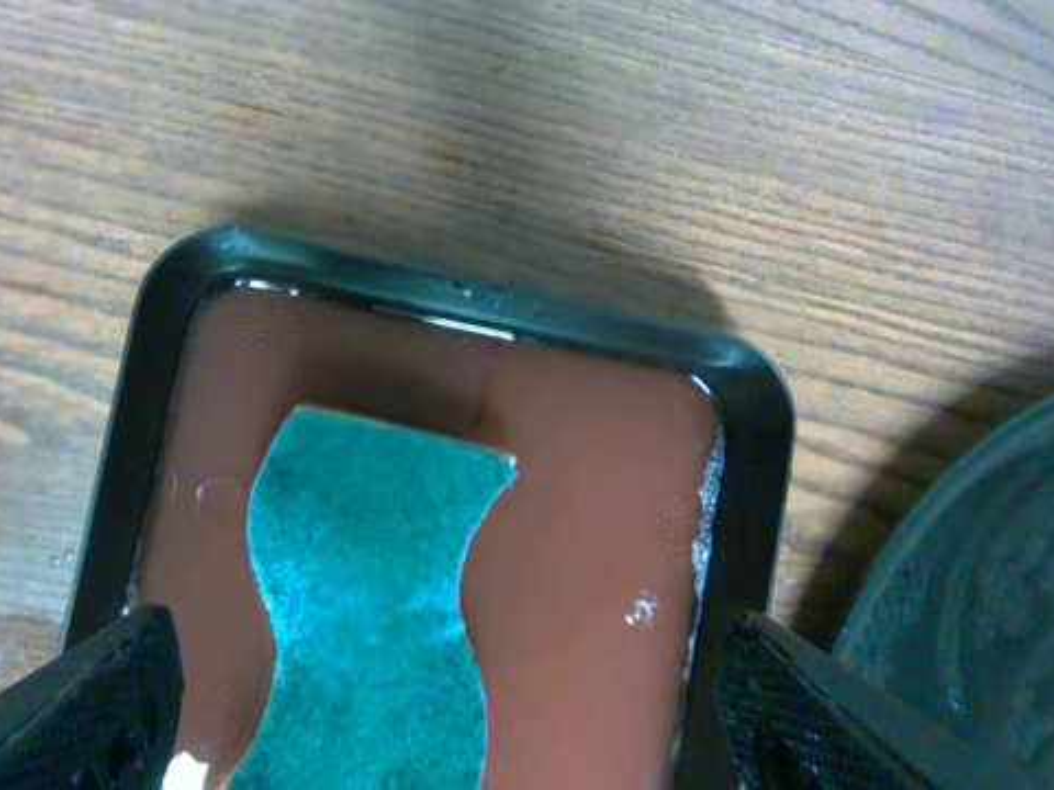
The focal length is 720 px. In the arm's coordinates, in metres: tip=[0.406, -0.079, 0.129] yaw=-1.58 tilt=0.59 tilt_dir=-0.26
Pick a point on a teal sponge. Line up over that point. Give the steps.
Teal sponge: at (369, 582)
Where the gripper would land: (383, 558)
Error right in the picture ≈ -0.004 m
Error up in the picture ≈ -0.007 m
Picture right, in the arm's axes = (cos(yaw), sin(yaw)) = (cos(-1.58), sin(-1.58)) = (-0.009, -1.000)
Picture up, in the arm's axes = (-sin(yaw), cos(yaw)) = (1.000, -0.009)
Move = error right × picture right + error up × picture up = -0.004 × (-0.009, -1.000) + (-0.007) × (1.000, -0.009) = (-0.007, 0.004) m
Goal = tip + move = (0.406, -0.079) + (-0.007, 0.004) = (0.399, -0.075) m
Distance to move = √((-0.007)² + 0.004²) = 0.008 m
Lined up before moving (within 0.02 m)? 0.008 < 0.02, so yes
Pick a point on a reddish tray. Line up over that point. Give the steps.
Reddish tray: at (468, 297)
Where the gripper would land: (383, 558)
Error right in the picture ≈ 0.023 m
Error up in the picture ≈ 0.075 m
Picture right, in the arm's axes = (cos(yaw), sin(yaw)) = (cos(-1.58), sin(-1.58)) = (-0.009, -1.000)
Picture up, in the arm's axes = (-sin(yaw), cos(yaw)) = (1.000, -0.009)
Move = error right × picture right + error up × picture up = 0.023 × (-0.009, -1.000) + 0.075 × (1.000, -0.009) = (0.075, -0.024) m
Goal = tip + move = (0.406, -0.079) + (0.075, -0.024) = (0.481, -0.103) m
Distance to move = √(0.075² + (-0.024)²) = 0.079 m
Lined up before moving (within 0.02 m)? 0.079 ≥ 0.02, so no
